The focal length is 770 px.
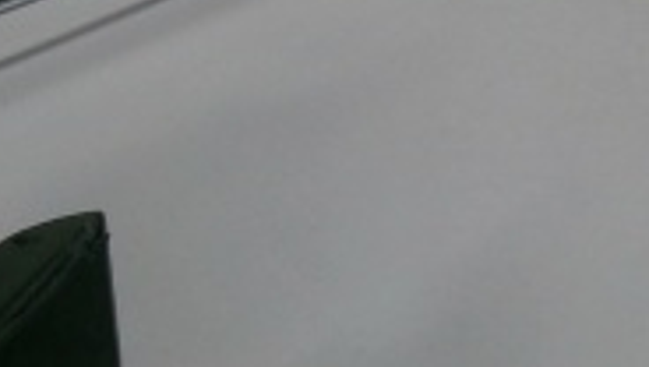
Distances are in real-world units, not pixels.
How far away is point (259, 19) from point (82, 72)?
5.0 centimetres

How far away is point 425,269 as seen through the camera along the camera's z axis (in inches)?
6.48

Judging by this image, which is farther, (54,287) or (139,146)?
(139,146)

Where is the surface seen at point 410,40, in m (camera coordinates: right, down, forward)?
(0.024, -0.039, 0.212)

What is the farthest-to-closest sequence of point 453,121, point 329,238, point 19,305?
1. point 453,121
2. point 329,238
3. point 19,305

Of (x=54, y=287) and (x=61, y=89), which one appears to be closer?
(x=54, y=287)

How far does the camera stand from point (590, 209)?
176mm

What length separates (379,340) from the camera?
154 millimetres

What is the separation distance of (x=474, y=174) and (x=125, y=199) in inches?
3.20

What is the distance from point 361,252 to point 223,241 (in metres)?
0.030

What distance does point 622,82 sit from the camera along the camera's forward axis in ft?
0.669

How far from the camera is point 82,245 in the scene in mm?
85

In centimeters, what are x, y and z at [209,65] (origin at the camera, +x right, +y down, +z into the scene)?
(-3.0, -3.1, 20.3)

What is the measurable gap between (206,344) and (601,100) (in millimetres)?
120

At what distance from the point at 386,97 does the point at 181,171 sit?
0.183ft

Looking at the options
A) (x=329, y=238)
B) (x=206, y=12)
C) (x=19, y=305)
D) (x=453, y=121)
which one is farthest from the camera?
(x=206, y=12)

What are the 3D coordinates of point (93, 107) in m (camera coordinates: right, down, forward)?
(-0.057, -0.019, 0.193)

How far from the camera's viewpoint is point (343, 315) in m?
0.157

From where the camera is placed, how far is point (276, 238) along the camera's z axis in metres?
0.169

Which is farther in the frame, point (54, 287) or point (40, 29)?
point (40, 29)

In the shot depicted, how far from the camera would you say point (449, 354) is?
0.499ft

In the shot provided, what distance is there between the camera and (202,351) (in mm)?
151

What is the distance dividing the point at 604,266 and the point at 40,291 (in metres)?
0.128
